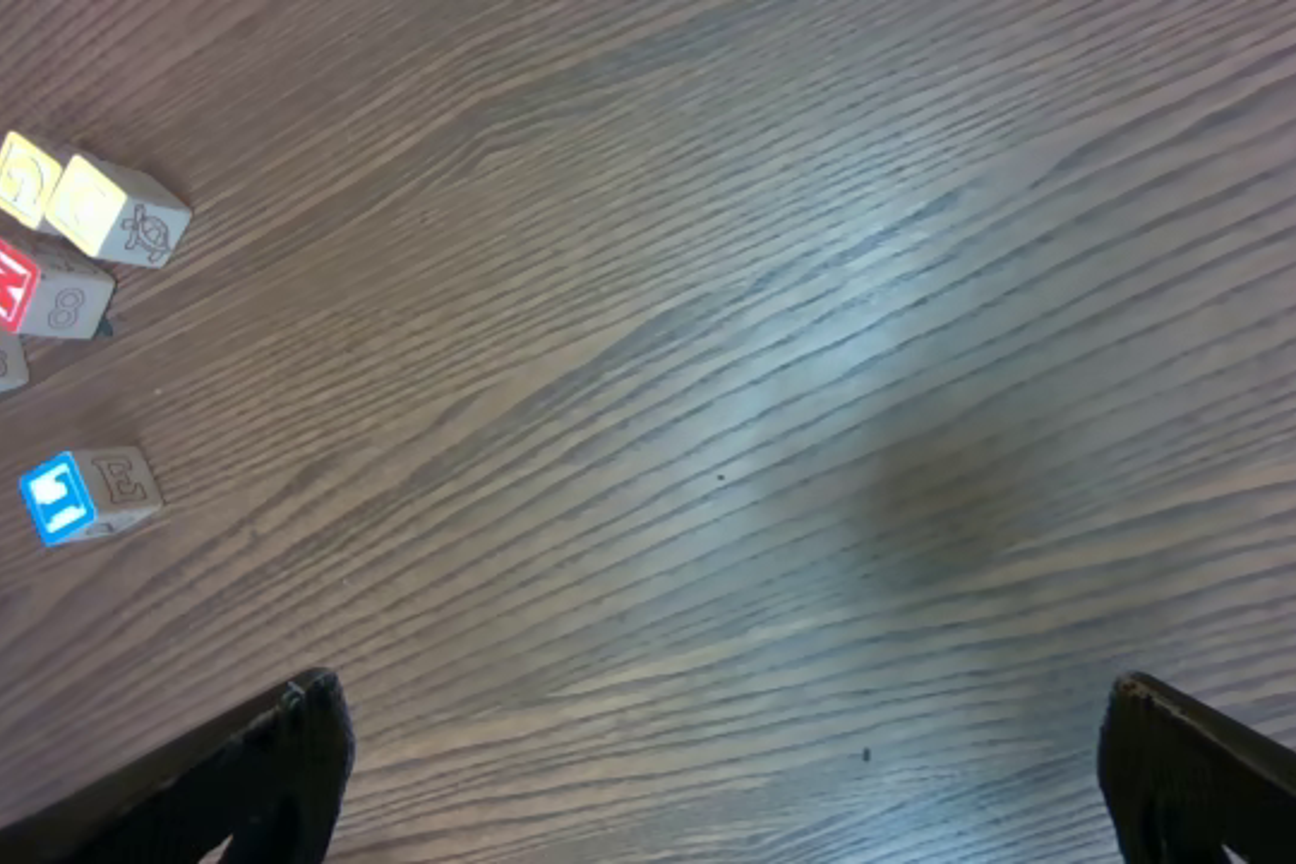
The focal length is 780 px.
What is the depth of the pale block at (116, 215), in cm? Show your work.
Physical span ≈ 3.8 cm
Endpoints: (96, 256), (138, 172)
Apparent span = √((138 − 96)² + (256 − 172)²) = 94 px
Depth = focal length × physical span ÷ apparent span = 780 × 3.8 ÷ 94 = 31.5 cm
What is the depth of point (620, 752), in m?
0.297
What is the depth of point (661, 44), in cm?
27.8
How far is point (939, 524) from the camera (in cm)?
26.7
